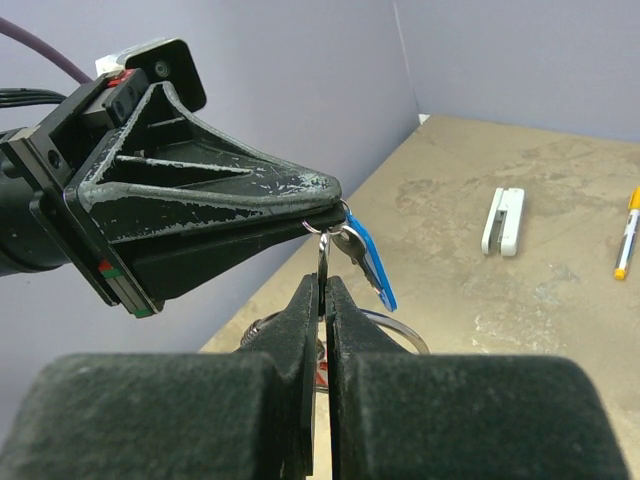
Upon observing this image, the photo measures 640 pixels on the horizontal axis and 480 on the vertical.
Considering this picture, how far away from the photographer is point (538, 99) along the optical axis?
0.598 metres

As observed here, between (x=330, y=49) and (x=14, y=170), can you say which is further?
(x=330, y=49)

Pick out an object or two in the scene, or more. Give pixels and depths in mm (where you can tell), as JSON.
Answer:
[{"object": "white clip", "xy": [502, 221], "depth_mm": 500}, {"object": "yellow-tipped pen", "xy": [629, 233]}, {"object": "upright silver key", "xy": [322, 262]}, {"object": "tiny wire ring", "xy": [318, 228]}, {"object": "blue tag", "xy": [372, 264]}, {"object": "keyring", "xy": [397, 324]}]

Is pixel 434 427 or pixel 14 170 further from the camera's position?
pixel 14 170

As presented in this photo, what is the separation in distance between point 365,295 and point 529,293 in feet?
0.655

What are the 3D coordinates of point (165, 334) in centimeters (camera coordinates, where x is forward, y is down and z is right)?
(56.1, 12.8, -23.2)

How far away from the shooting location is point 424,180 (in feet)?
2.105

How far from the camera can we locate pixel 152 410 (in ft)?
0.102

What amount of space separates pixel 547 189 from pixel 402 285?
0.243 meters

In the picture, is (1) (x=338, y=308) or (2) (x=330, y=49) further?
(2) (x=330, y=49)

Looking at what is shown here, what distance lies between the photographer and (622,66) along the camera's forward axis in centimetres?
49.3

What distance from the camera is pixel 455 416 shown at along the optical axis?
0.031 meters

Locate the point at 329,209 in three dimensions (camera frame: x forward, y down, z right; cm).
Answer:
(13.6, -1.2, 0.1)

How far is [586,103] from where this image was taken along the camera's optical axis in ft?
1.816

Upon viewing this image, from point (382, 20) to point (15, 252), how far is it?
0.657 meters

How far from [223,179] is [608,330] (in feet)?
1.381

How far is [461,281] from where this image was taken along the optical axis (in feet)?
1.615

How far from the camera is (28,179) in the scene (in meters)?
0.124
